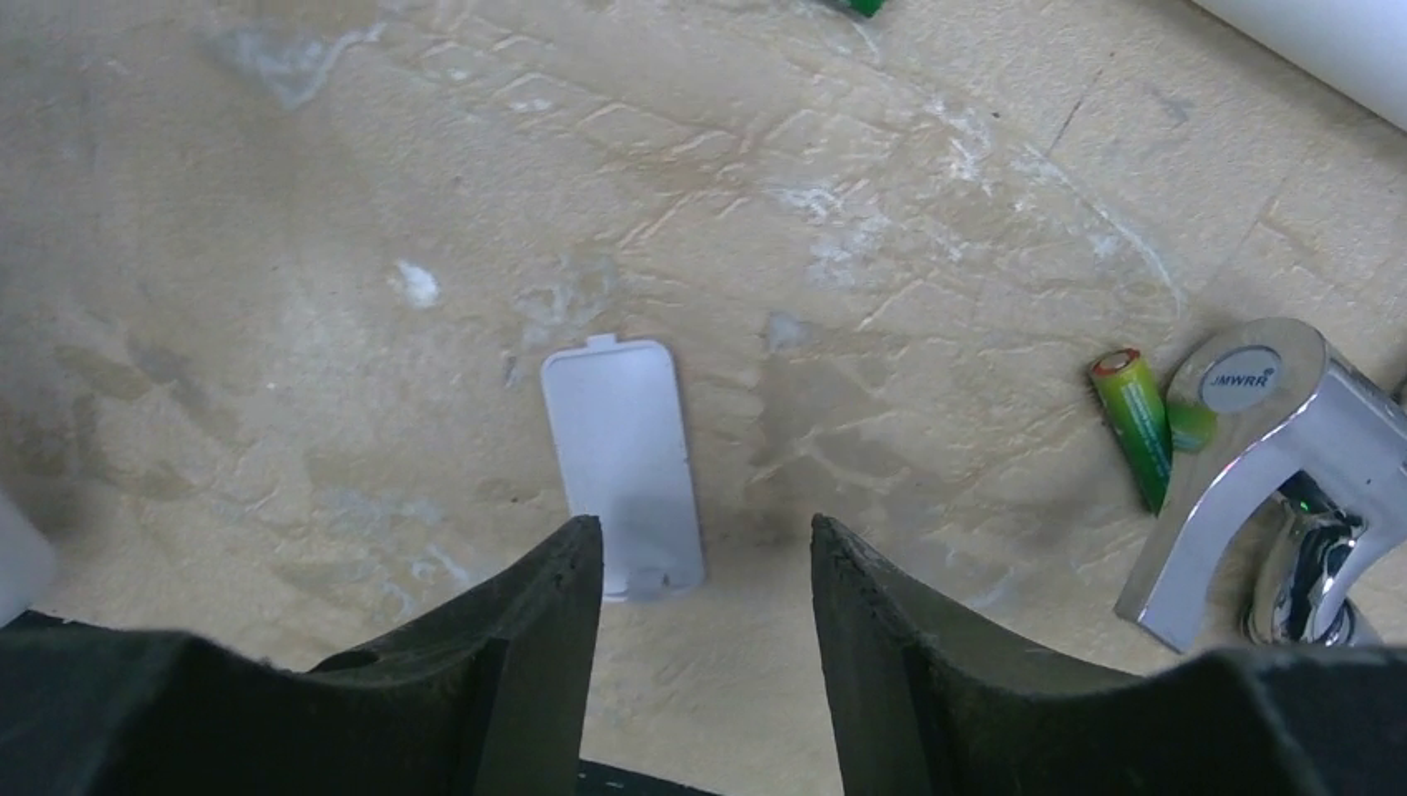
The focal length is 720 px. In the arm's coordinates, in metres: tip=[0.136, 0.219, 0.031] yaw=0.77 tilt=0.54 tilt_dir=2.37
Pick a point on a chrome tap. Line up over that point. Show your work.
Chrome tap: at (1301, 448)
Spot straight below the gripper: (709, 504)
Offset right in the image ≈ 0.108 m
Offset up in the image ≈ 0.024 m
Image right, in the arm's axes = (cos(yaw), sin(yaw)) = (cos(0.77), sin(0.77)) = (0.718, 0.696)
Image up, in the arm's axes = (-sin(yaw), cos(yaw)) = (-0.696, 0.718)
Move = offset right × image right + offset up × image up = 0.108 × (0.718, 0.696) + 0.024 × (-0.696, 0.718) = (0.061, 0.092) m
Goal = tip + move = (0.136, 0.219) + (0.061, 0.092) = (0.197, 0.311) m
Distance to move = √(0.061² + 0.092²) = 0.110 m
Lined up already (within 0.02 m)? 0.110 ≥ 0.02, so no
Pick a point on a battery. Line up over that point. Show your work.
Battery: at (1120, 373)
Spot straight below the gripper: (709, 504)
Offset right in the image ≈ 0.084 m
Offset up in the image ≈ 0.033 m
Image right, in the arm's axes = (cos(yaw), sin(yaw)) = (cos(0.77), sin(0.77)) = (0.718, 0.696)
Image up, in the arm's axes = (-sin(yaw), cos(yaw)) = (-0.696, 0.718)
Move = offset right × image right + offset up × image up = 0.084 × (0.718, 0.696) + 0.033 × (-0.696, 0.718) = (0.037, 0.082) m
Goal = tip + move = (0.136, 0.219) + (0.037, 0.082) = (0.173, 0.301) m
Distance to move = √(0.037² + 0.082²) = 0.090 m
Lined up already (within 0.02 m)? 0.090 ≥ 0.02, so no
